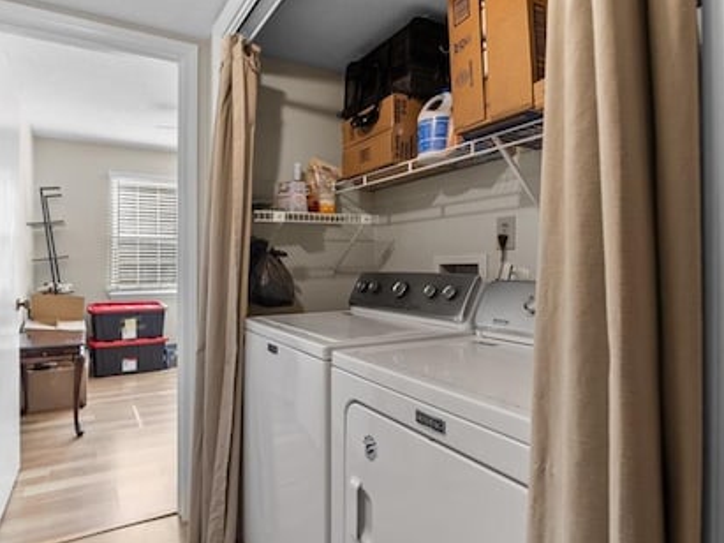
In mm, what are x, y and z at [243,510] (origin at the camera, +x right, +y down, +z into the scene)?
(-483, 950, 1677)

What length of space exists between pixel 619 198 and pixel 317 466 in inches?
39.5

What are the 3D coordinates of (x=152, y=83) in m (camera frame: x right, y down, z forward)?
(-1.54, -1.36, 2.98)

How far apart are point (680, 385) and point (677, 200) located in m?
0.18

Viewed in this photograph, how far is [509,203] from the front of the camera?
164 cm

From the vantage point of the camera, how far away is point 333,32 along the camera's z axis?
1.86 m

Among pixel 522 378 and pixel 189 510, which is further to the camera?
pixel 189 510

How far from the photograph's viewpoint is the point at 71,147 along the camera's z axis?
4.22 m

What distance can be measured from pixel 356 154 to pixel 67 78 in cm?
233

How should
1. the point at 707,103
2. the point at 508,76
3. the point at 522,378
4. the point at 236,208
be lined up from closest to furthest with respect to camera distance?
the point at 707,103, the point at 522,378, the point at 508,76, the point at 236,208

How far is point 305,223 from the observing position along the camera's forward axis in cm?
202

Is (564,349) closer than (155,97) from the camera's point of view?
Yes

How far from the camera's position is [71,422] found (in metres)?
2.83

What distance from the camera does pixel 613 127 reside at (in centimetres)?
48

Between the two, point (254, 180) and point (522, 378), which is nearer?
point (522, 378)

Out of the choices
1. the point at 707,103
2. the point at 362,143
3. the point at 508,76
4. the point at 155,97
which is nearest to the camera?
the point at 707,103

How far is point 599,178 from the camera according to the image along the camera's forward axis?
51cm

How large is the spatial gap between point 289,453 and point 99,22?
73.1 inches

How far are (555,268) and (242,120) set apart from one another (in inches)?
55.9

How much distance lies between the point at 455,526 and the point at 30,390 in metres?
3.34

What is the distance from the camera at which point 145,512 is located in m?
1.92

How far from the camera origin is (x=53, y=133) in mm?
3928

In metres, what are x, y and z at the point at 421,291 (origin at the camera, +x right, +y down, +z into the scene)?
(0.20, 0.08, 1.64)
